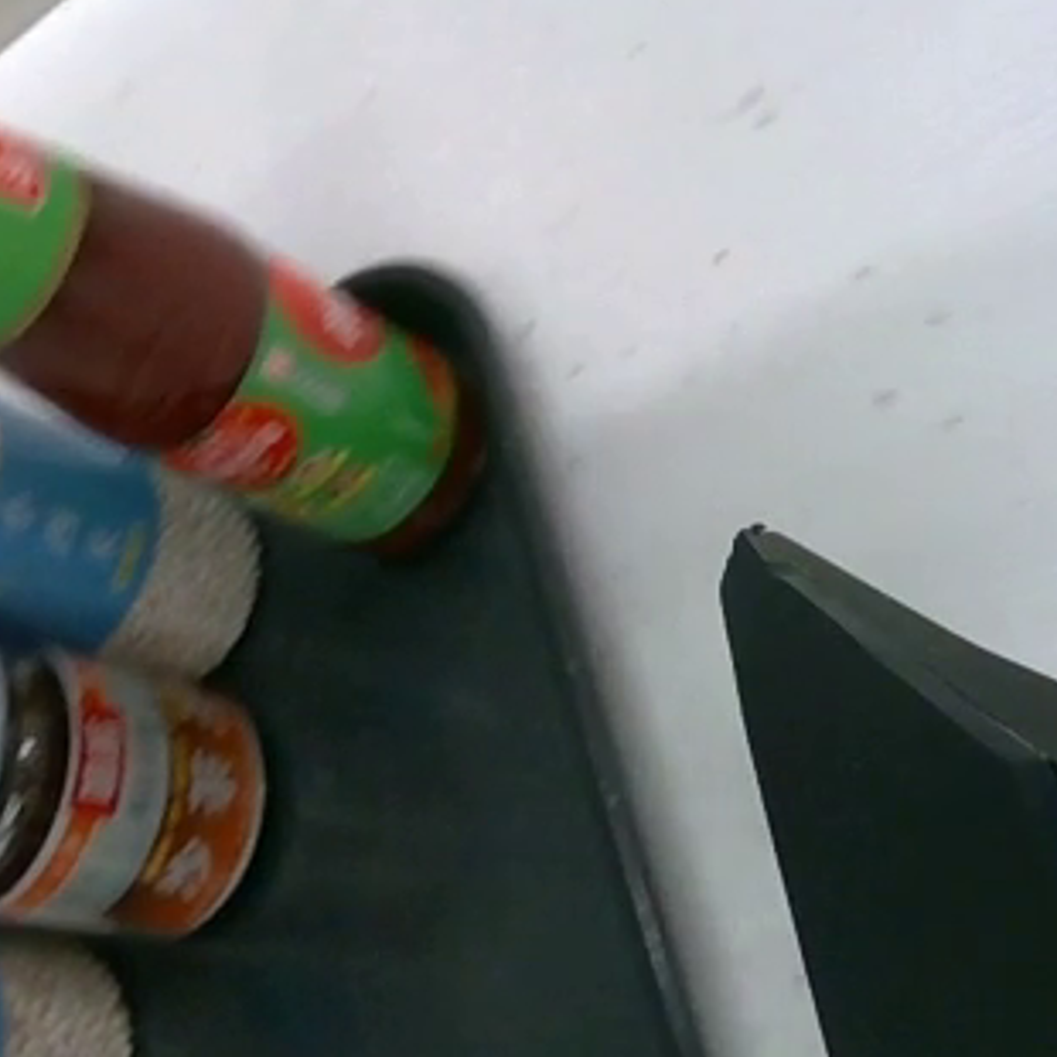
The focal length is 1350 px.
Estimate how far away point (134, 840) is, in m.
0.300
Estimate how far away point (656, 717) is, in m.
0.279
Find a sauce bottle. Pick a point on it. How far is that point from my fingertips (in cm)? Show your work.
Where the fingertips would meet: pixel (339, 575), depth ≈ 14.9 cm
Sauce bottle: pixel (179, 339), depth ≈ 26.1 cm
Ahead = object depth - fingertip depth = 26.1 - 14.9 = 11.2 cm
Right of the fingertips ≈ -3.5 cm
Down from the fingertips ≈ -3.1 cm
Distance = √(ahead² + right² + down²) = √(11.2² + (-3.5)² + (-3.1)²) = 12.1 cm
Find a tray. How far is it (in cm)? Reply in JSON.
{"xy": [427, 1017], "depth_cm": 28.6}
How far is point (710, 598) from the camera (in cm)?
28.2
